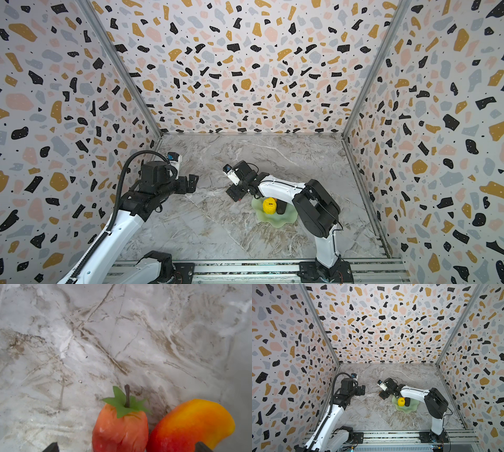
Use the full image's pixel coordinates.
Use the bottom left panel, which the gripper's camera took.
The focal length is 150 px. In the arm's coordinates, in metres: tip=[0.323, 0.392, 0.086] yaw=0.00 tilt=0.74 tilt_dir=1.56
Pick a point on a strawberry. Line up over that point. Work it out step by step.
Strawberry: pixel (120, 441)
Where the gripper would land: (126, 442)
Gap right in the image ≈ -0.004 m
Gap up in the image ≈ 0.001 m
Image right, in the arm's axes = (cos(yaw), sin(yaw)) = (cos(0.00), sin(0.00)) = (1.000, 0.000)
Image up, in the arm's axes = (-sin(yaw), cos(yaw)) = (0.000, 1.000)
Move = gap right × image right + gap up × image up = -0.004 × (1.000, 0.000) + 0.001 × (0.000, 1.000) = (-0.004, 0.001) m
Goal = tip + move = (0.323, 0.392) + (-0.004, 0.001) = (0.319, 0.393) m
Distance to move = √((-0.004)² + 0.001²) = 0.004 m
Lined up before the move (within 0.02 m)? 0.004 < 0.02, so yes
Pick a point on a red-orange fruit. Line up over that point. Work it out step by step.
Red-orange fruit: pixel (187, 431)
Where the gripper would land: (126, 442)
Gap right in the image ≈ 0.052 m
Gap up in the image ≈ 0.006 m
Image right, in the arm's axes = (cos(yaw), sin(yaw)) = (cos(0.00), sin(0.00)) = (1.000, 0.000)
Image up, in the arm's axes = (-sin(yaw), cos(yaw)) = (0.000, 1.000)
Move = gap right × image right + gap up × image up = 0.052 × (1.000, 0.000) + 0.006 × (0.000, 1.000) = (0.052, 0.006) m
Goal = tip + move = (0.323, 0.392) + (0.052, 0.006) = (0.375, 0.398) m
Distance to move = √(0.052² + 0.006²) = 0.052 m
Lined up before the move (within 0.02 m)? 0.052 ≥ 0.02, so no
